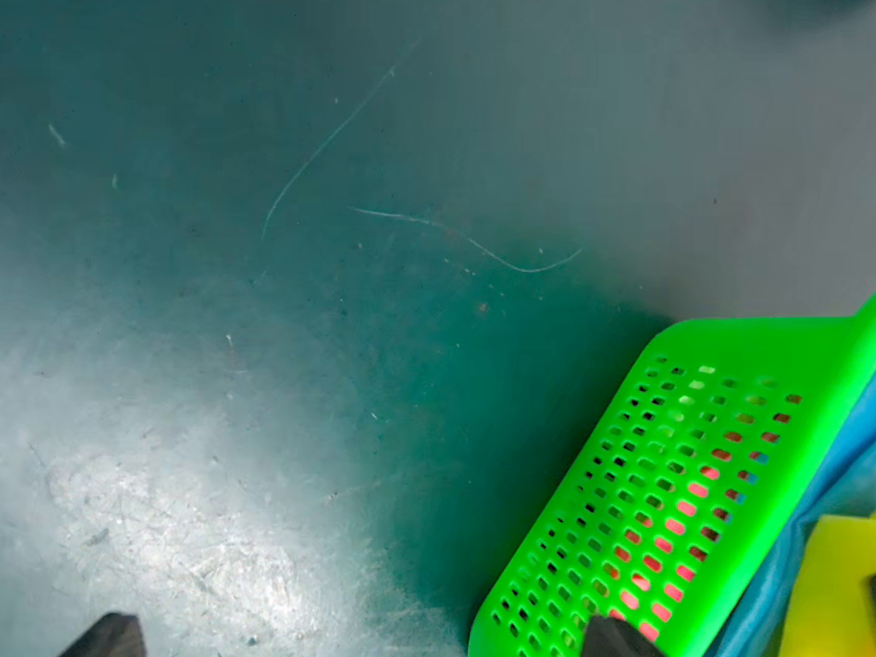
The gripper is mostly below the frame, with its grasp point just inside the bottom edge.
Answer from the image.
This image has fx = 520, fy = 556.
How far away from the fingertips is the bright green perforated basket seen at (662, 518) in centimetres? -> 13.5
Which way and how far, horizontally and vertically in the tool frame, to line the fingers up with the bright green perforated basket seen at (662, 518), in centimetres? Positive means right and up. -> 10.4, -4.1
